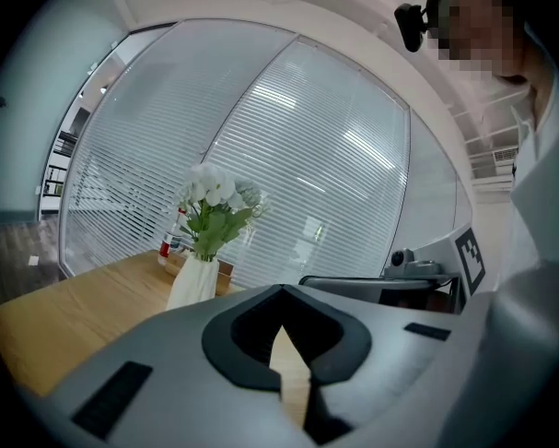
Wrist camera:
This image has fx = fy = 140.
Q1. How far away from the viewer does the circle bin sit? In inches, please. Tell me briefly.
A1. I can't spot any circle bin.

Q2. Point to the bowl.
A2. I can't answer that: there isn't a bowl in the photo.

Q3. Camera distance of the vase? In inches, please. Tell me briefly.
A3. The depth is 6.7 inches.

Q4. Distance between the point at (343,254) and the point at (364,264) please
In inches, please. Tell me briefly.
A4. They're about 6.4 inches apart.

